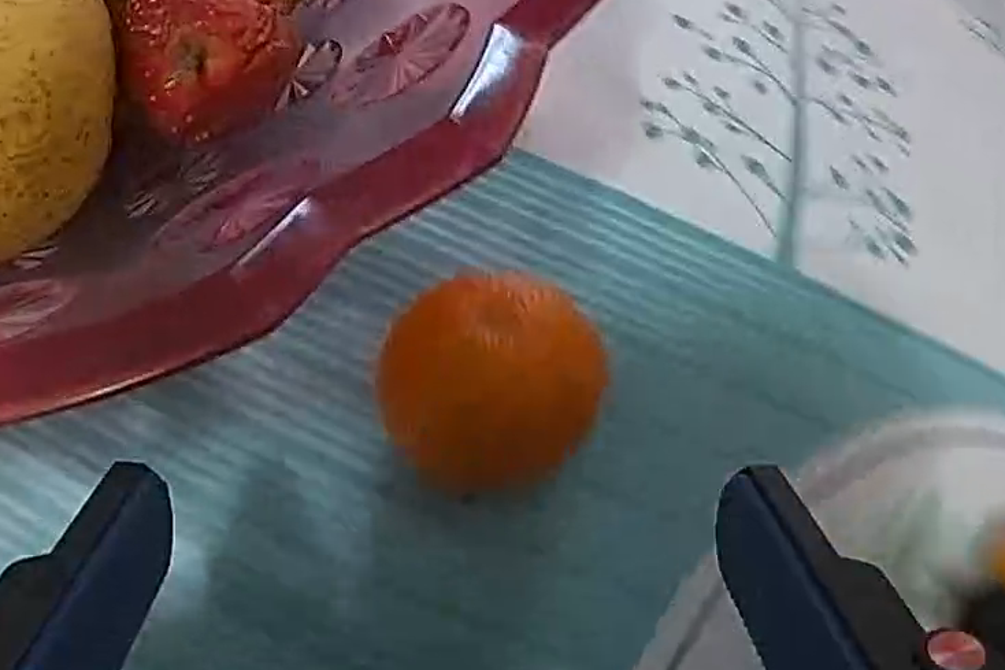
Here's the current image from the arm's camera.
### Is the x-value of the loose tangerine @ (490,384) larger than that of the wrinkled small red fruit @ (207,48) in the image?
yes

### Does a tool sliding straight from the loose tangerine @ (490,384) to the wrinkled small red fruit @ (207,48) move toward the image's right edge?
no

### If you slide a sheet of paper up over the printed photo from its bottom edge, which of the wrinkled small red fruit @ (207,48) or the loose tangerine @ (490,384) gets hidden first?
the loose tangerine

